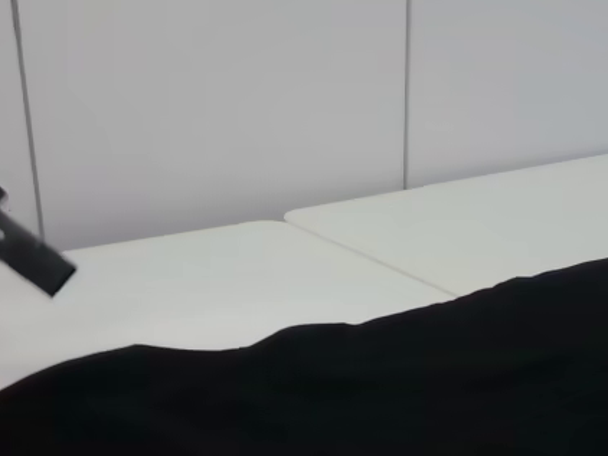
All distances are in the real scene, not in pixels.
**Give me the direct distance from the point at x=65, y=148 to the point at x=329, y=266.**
approximately 28.2 cm

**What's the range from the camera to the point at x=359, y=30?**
approximately 92.3 cm

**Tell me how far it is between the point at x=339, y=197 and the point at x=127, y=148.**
approximately 24.4 cm

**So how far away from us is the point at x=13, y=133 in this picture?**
approximately 80.4 cm

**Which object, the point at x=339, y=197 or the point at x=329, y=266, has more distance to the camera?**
the point at x=339, y=197

